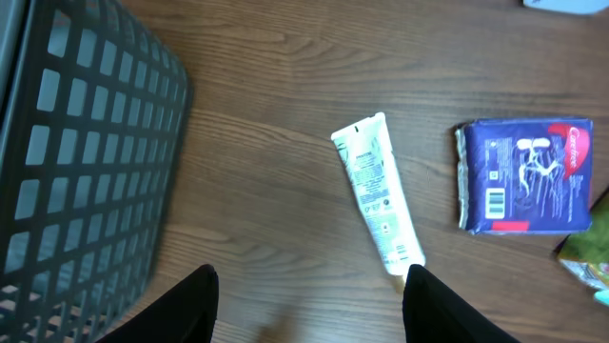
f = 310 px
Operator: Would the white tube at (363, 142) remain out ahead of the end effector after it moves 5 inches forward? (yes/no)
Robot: yes
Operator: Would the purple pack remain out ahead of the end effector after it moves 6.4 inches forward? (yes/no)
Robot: yes
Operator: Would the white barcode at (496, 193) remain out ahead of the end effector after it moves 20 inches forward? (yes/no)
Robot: no
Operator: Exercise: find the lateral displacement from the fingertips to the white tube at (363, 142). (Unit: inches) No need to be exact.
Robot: right 3
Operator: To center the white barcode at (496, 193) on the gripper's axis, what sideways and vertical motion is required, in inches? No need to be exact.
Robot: right 8 / down 4
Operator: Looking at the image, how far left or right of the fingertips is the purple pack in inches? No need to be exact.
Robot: right 9
